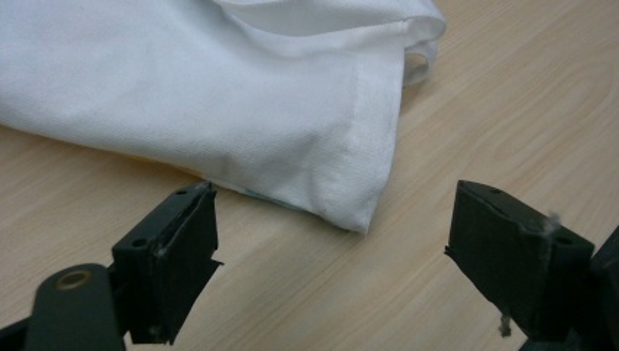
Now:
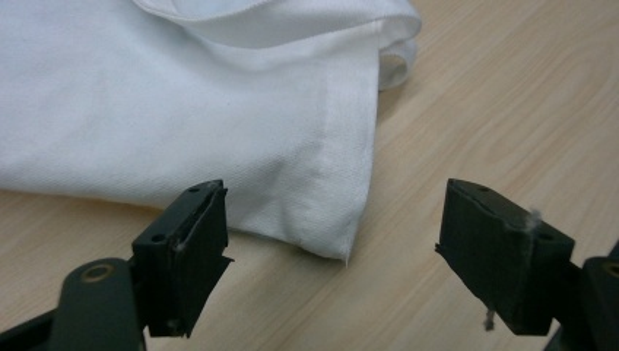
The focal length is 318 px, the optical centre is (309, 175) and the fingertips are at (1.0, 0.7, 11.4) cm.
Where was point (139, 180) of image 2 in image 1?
[186, 140]
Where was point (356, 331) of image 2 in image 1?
[368, 298]
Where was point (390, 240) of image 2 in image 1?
[403, 221]
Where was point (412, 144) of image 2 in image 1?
[427, 137]
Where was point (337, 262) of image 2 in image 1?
[356, 235]
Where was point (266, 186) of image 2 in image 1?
[299, 157]
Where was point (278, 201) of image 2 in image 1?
[308, 173]
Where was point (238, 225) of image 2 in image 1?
[268, 193]
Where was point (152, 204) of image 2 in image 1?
[193, 165]
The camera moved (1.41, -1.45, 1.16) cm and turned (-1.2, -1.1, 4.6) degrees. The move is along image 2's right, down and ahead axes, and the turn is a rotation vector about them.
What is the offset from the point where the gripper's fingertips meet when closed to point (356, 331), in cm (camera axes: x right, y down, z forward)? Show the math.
Same point in image 1: (368, 298)
Lens distortion: small
With the camera's turn undone = (368, 298) rotated by (1.2, 1.1, -4.6) degrees = (383, 286)
Parallax in y = 286 - 331 = -45 px
Pixels from centre = 286 - 175 = 111 px
Depth = (focal length · move down - pixels from centre · move ahead) / parallax = (318 · (-1.45) - 111 · 1.16) / (-45) = (-461.1 - 128.76) / (-45) = -589.86 / (-45) = 13.1 cm
Right of the camera = (x - centre x) · depth / focal length = (356 - 309) · 13.1 / 318 = 1.9 cm
Down from the camera = (y - centre y) · depth / focal length = (331 - 175) · 13.1 / 318 = 6.4 cm
From the fingertips = (right, down, depth) - fingertips = (1.9, 6.4, 13.1) - (1.0, 0.7, 11.4) = (0.9, 5.7, 1.7) cm
Between the fingers? no
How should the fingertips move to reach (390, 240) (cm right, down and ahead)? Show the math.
Same point in image 1: (403, 221)
Lens distortion: small
With the camera's turn undone = (403, 221) rotated by (1.2, 1.1, -4.6) degrees = (413, 207)
Parallax in y = 207 - 240 = -33 px
Pixels from centre = 207 - 175 = 32 px
Depth = (focal length · move down - pixels from centre · move ahead) / parallax = (318 · (-1.45) - 32 · 1.16) / (-33) = (-461.1 - 37.12) / (-33) = -498.22 / (-33) = 15.1 cm
Right of the camera = (x - centre x) · depth / focal length = (390 - 309) · 15.1 / 318 = 3.8 cm
Down from the camera = (y - centre y) · depth / focal length = (240 - 175) · 15.1 / 318 = 3.1 cm
From the fingertips = (right, down, depth) - fingertips = (3.8, 3.1, 15.1) - (1.0, 0.7, 11.4) = (2.8, 2.4, 3.7) cm
Between the fingers? no
